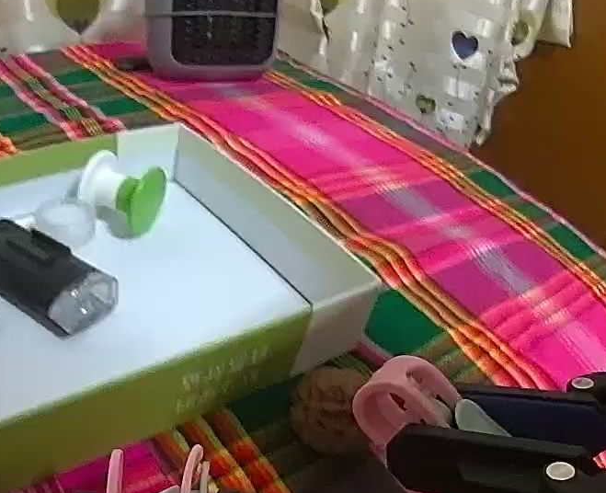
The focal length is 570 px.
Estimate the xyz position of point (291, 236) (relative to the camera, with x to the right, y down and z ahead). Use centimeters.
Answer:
(-0.5, -0.4, 24.6)

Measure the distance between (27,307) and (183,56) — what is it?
304mm

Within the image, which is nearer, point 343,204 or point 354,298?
point 354,298

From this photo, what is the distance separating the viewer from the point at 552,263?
0.34 meters

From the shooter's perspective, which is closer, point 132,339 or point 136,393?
point 136,393

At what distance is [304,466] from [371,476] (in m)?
0.02

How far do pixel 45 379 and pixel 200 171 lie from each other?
142 millimetres

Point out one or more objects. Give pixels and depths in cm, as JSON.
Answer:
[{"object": "box", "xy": [9, 465], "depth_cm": 13.1}]

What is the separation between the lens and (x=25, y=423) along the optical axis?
0.415ft

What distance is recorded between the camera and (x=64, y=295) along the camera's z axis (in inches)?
7.41

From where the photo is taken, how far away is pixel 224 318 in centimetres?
22.6

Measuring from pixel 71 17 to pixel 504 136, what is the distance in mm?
814

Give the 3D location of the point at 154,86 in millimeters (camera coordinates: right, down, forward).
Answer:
(-115, -135, 446)

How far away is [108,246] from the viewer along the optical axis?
24.7 centimetres

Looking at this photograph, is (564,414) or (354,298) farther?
(354,298)

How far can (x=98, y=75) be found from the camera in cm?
45.1

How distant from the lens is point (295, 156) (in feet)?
1.22

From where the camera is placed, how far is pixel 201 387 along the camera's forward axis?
17.0cm
